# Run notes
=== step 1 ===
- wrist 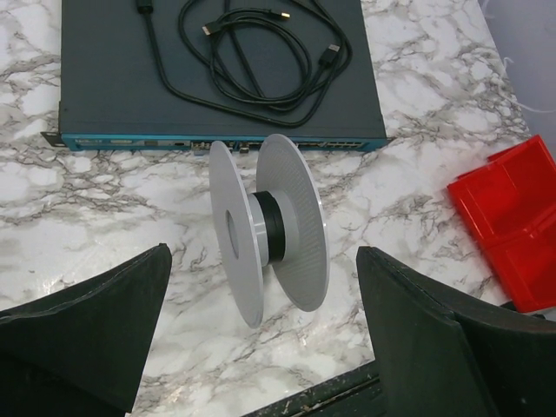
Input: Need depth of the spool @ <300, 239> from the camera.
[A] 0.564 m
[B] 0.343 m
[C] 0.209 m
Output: [B]
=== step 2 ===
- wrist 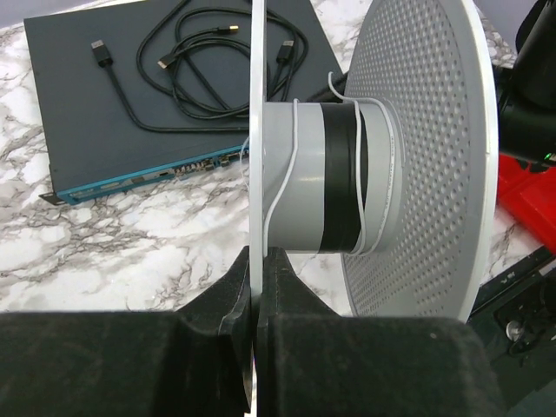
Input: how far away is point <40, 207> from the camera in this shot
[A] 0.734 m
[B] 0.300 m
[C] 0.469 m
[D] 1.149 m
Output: [C]
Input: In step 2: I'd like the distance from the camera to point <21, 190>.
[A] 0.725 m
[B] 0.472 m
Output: [B]
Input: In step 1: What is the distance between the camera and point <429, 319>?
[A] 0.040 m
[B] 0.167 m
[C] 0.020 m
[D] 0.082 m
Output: [D]
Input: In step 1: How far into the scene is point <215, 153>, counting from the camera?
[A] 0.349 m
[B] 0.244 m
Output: [A]
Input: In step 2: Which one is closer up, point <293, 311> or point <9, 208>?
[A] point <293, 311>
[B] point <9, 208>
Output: [A]
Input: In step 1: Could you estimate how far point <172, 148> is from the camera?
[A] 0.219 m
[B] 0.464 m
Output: [B]
